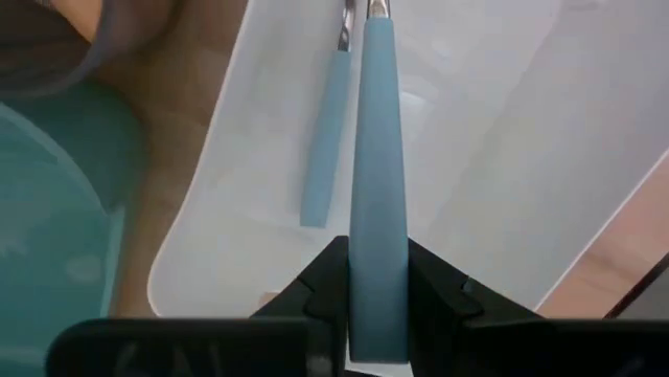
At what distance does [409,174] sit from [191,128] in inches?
4.54

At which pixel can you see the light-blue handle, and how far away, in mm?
(377, 226), 85 mm

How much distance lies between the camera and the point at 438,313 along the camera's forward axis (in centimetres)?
6.7

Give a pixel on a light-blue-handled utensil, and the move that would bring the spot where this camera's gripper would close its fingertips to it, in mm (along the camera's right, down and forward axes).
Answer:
(377,136), offset (1, -33, -18)

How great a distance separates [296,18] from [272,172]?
7.4cm

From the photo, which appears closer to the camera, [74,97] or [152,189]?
[74,97]

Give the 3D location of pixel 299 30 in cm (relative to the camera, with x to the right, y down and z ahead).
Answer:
(-1.6, -7.1, 15.0)

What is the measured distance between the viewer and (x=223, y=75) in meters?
0.16

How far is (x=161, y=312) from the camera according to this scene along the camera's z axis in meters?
0.21

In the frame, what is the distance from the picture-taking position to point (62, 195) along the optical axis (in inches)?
6.52

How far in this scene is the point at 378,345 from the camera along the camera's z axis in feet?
0.25

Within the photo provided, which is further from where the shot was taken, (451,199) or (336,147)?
(451,199)

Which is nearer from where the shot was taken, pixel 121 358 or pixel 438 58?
pixel 121 358

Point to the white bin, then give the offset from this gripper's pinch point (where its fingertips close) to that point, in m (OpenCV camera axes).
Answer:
(491,157), offset (0.076, -0.037, 0.078)

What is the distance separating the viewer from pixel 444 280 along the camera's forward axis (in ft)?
0.24

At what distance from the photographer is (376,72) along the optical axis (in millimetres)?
96

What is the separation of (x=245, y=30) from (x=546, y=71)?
0.480ft

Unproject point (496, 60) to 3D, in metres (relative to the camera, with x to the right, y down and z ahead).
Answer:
(0.079, -0.065, 0.167)

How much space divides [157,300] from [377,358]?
0.581ft

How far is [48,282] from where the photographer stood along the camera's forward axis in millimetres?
186
